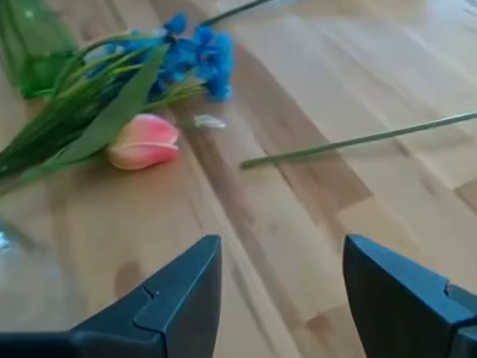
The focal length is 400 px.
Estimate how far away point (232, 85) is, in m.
0.318
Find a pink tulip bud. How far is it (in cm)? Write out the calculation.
Pixel: (142, 147)
Edge pixels: (112, 141), (175, 141)
Span in pixels = 175 - 112 = 63 px
Real span ≈ 4.0 cm
Distance = focal length · real span / span in pixels = 400 · 4.0 / 63 = 25.4 cm
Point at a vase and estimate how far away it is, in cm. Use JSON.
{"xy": [34, 47], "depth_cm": 29.8}
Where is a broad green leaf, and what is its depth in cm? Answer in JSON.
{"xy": [126, 104], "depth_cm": 23.1}
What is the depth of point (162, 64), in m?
0.245
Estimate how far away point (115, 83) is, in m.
0.262
